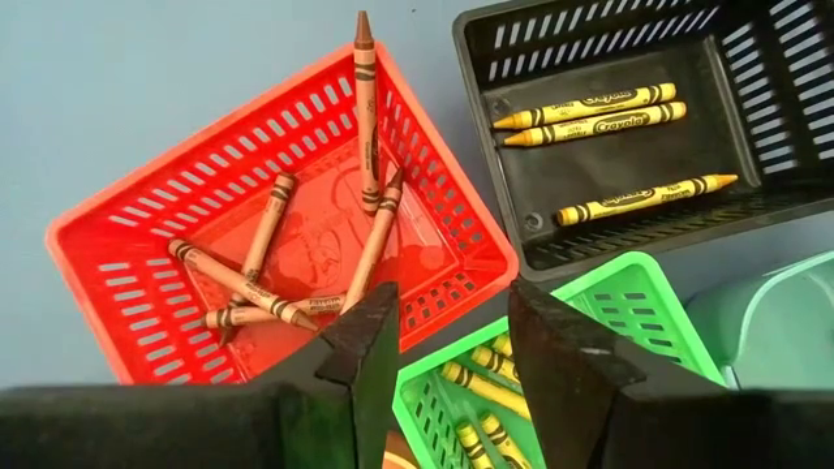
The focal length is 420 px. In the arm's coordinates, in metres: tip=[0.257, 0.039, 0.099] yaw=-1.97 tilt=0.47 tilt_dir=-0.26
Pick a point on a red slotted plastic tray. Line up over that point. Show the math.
Red slotted plastic tray: at (119, 279)
Where the gripper would land: (450, 294)
Error right in the picture ≈ -0.139 m
Error up in the picture ≈ 0.004 m
Picture right, in the arm's axes = (cos(yaw), sin(yaw)) = (cos(-1.97), sin(-1.97)) = (-0.389, -0.921)
Picture up, in the arm's axes = (-sin(yaw), cos(yaw)) = (0.921, -0.389)
Move = error right * picture right + error up * picture up = -0.139 * (-0.389, -0.921) + 0.004 * (0.921, -0.389) = (0.058, 0.126) m
New position = tip + move = (0.257, 0.039) + (0.058, 0.126) = (0.315, 0.165) m
Distance to move = sqrt(0.058^2 + 0.126^2) = 0.139 m
Lined up to begin with (within 0.02 m)? 0.139 >= 0.02, so no
